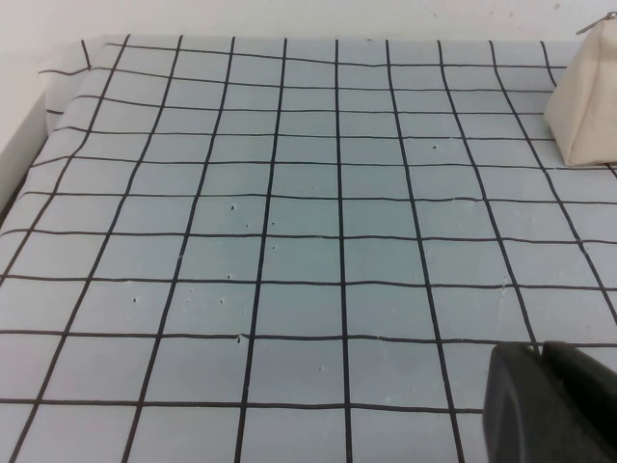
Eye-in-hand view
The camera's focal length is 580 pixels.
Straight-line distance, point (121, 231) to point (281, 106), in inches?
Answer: 8.2
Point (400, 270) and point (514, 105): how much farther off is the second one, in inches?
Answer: 6.3
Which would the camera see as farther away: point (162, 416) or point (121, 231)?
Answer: point (121, 231)
